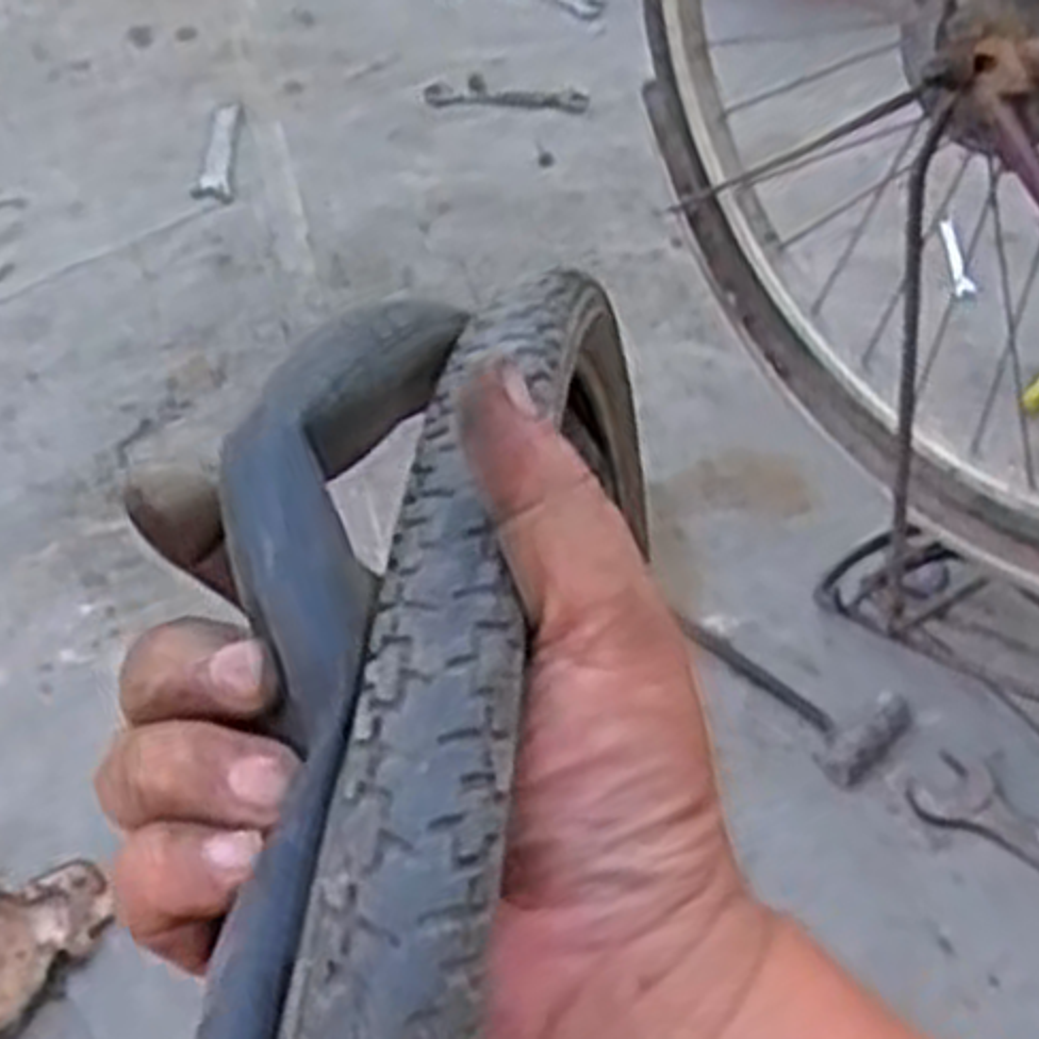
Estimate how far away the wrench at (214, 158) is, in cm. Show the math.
Edges: (231, 102), (212, 199)
Actual span across the line of sight ≈ 8.8 cm
Span in pixels = √((231 - 212)² + (199 - 102)²) = 99 px
Focal length ≈ 1660 px
Distance from the camera = focal length · actual span / span in pixels = 1660 · 8.8 / 99 = 147.6 cm
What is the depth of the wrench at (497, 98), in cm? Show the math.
Edges: (421, 94), (590, 101)
Actual span across the line of sight ≈ 16.2 cm
Span in pixels = √((590 - 421)² + (101 - 94)²) = 169 px
Distance from the camera = focal length · actual span / span in pixels = 1660 · 16.2 / 169 = 159.1 cm
